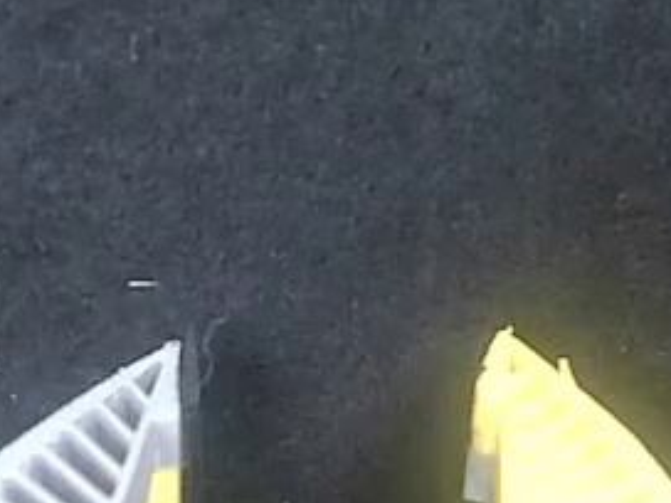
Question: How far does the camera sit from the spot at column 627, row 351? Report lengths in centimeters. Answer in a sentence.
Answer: The depth of the spot at column 627, row 351 is 14.2 centimeters.

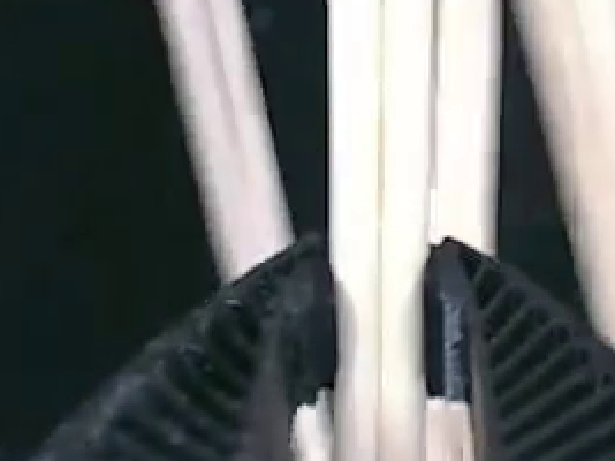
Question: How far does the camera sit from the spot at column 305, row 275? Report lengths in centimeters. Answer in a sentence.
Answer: The depth of the spot at column 305, row 275 is 12.5 centimeters.

